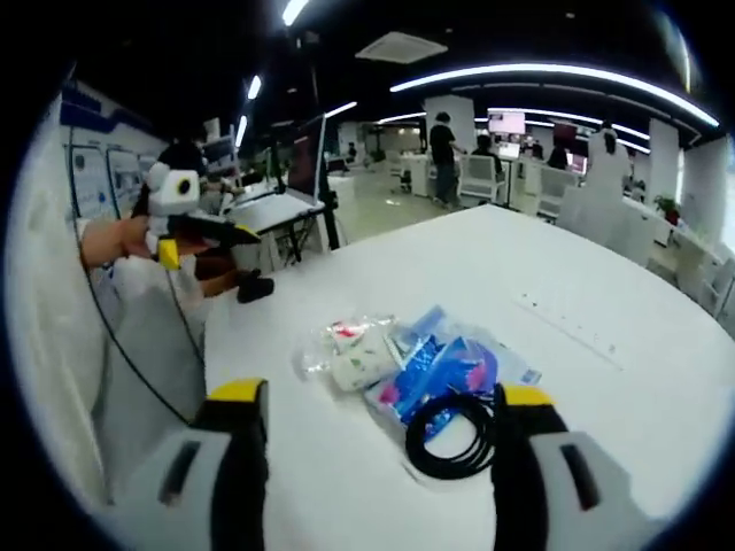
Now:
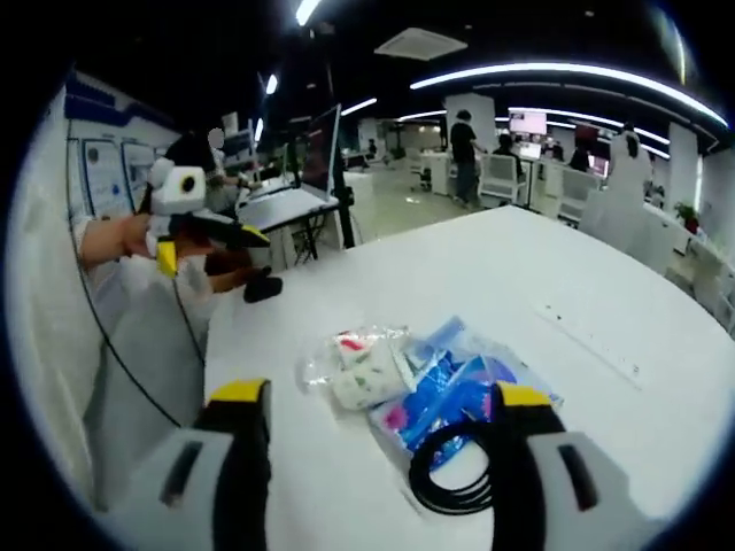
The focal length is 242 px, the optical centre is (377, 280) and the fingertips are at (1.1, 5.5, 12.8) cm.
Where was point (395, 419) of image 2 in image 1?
[388, 397]
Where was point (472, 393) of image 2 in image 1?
[455, 370]
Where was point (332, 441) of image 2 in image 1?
[331, 421]
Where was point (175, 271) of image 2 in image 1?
[177, 265]
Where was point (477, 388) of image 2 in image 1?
[459, 366]
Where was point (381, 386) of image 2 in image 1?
[375, 365]
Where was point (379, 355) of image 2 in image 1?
[371, 339]
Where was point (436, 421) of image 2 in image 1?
[425, 397]
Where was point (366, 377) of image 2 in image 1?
[361, 358]
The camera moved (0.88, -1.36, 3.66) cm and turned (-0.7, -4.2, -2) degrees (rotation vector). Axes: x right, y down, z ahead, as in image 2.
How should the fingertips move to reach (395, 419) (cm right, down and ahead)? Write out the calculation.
In image 1: (388, 397)
Lens distortion: too large to triangulate
Depth by eye ≈ 24.3 cm
Right of the camera ≈ 2.0 cm
Down from the camera ≈ 16.0 cm
From the fingertips = (right, down, depth) - fingertips = (2.0, 16.0, 24.3) - (1.1, 5.5, 12.8) = (0.9, 10.5, 11.5) cm
Between the fingers? no
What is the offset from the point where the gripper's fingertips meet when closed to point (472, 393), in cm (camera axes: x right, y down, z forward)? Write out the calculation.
In image 1: (455, 370)
Lens distortion: too large to triangulate
Depth by eye ≈ 24.0 cm
Right of the camera ≈ 10.9 cm
Down from the camera ≈ 13.0 cm
From the fingertips = (right, down, depth) - fingertips = (10.9, 13.0, 24.0) - (1.1, 5.5, 12.8) = (9.8, 7.5, 11.2) cm
Between the fingers? no
